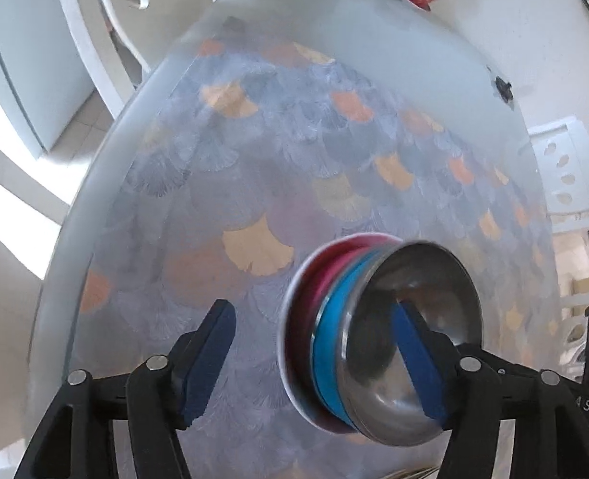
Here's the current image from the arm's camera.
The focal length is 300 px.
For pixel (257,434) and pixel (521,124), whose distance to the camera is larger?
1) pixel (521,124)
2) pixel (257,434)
1
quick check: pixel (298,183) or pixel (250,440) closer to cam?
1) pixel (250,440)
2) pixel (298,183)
1
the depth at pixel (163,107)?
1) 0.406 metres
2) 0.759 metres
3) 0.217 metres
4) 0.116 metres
3
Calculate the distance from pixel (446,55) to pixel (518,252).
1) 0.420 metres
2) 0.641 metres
1
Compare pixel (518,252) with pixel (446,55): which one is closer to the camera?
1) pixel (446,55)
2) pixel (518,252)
2
